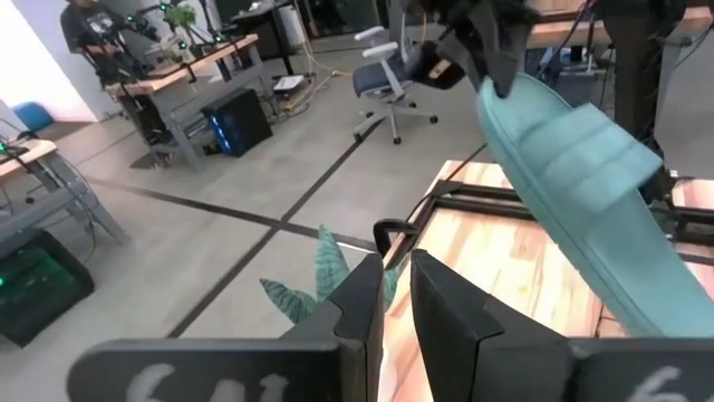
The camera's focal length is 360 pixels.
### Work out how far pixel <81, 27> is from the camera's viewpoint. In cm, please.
270.2

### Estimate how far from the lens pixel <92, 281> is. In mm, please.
2308

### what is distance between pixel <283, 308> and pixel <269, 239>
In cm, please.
188.7

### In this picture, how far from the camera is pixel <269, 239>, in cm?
228.4

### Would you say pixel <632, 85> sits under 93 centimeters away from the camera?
Yep.

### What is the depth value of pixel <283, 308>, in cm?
46.0

